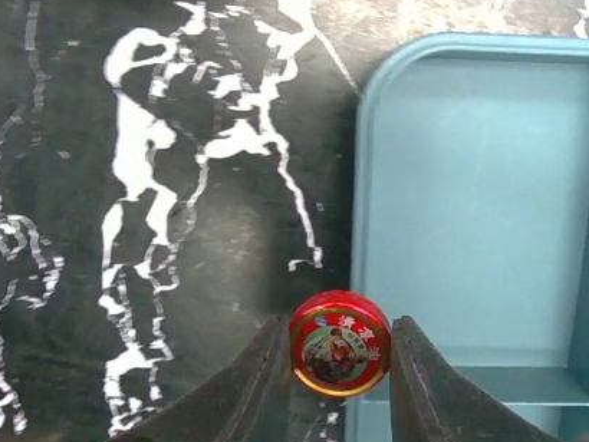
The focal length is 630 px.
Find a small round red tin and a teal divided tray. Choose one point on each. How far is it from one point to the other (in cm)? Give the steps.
Small round red tin: at (341, 340), depth: about 14.2 cm
Teal divided tray: at (486, 187), depth: about 19.9 cm
Difference across the image: about 6.1 cm
Depth difference = 19.9 - 14.2 = 5.7 cm
Distance = sqrt(difference across the image^2 + depth difference^2) = sqrt(6.1^2 + 5.7^2) = 8.3 cm
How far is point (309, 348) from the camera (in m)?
0.143
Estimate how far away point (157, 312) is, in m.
0.207
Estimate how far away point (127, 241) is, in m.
0.200
